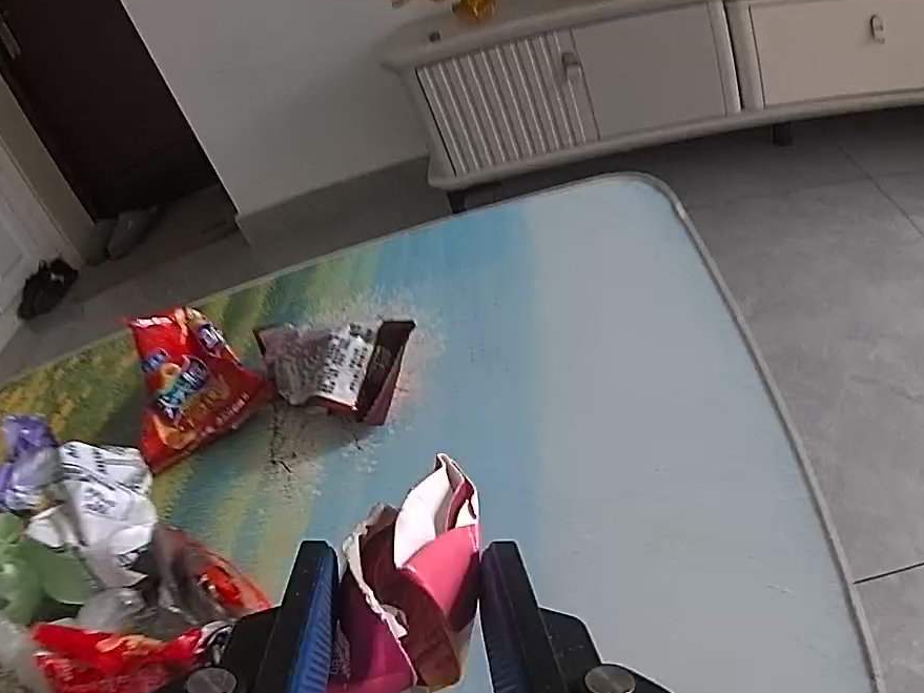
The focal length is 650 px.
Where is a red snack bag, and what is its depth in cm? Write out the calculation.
Pixel: (204, 393)
Opposite edges: (147, 317), (216, 437)
Span in the image = √((216 − 147)² + (437 − 317)²) = 138 px
Real span ≈ 7.0 cm
Depth = focal length × real span ÷ span in the image = 650 × 7.0 ÷ 138 = 33.0 cm
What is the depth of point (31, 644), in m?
0.225
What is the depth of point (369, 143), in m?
1.494
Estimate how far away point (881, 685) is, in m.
0.132
